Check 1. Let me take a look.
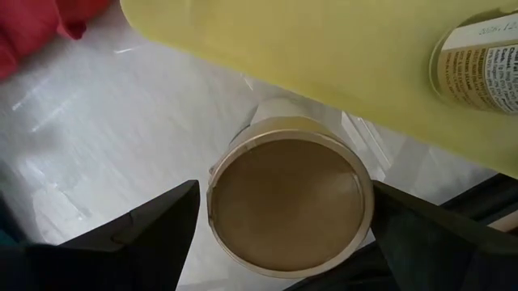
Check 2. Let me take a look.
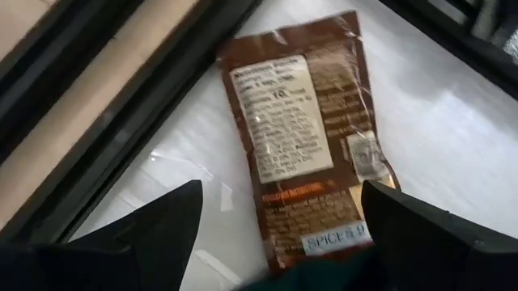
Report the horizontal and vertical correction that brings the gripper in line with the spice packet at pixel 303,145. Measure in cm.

Right: 1.2 centimetres, then up: 1.0 centimetres

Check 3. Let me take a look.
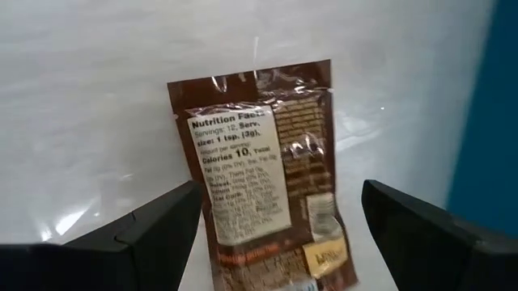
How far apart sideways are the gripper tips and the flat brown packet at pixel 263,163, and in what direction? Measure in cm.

Left: 0.9 centimetres

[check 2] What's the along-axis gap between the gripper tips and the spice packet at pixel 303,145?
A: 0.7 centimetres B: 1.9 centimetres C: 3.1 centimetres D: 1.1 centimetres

C

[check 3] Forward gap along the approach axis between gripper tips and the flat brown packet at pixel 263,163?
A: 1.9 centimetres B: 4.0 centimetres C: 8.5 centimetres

A

